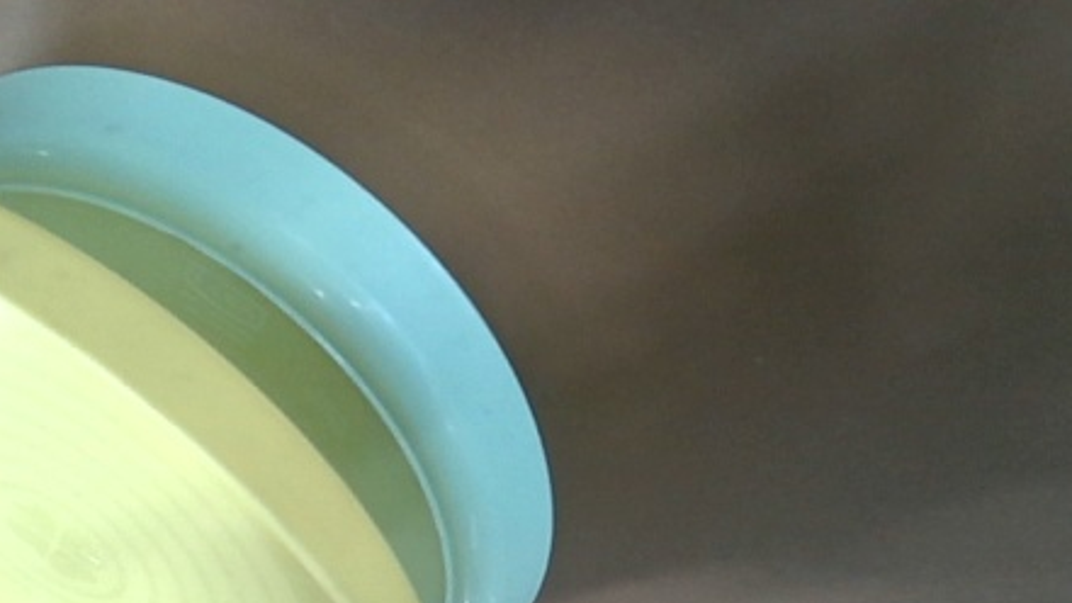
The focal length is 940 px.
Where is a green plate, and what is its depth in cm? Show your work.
Location: (463, 414)
Endpoints: (29, 69), (545, 563)
Span in the image = √((545 - 29)² + (563 - 69)²) = 714 px
Real span ≈ 15.3 cm
Distance from the camera = focal length · real span / span in the image = 940 · 15.3 / 714 = 20.1 cm
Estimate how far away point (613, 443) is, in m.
0.194
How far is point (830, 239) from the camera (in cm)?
15.2
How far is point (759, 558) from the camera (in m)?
0.198
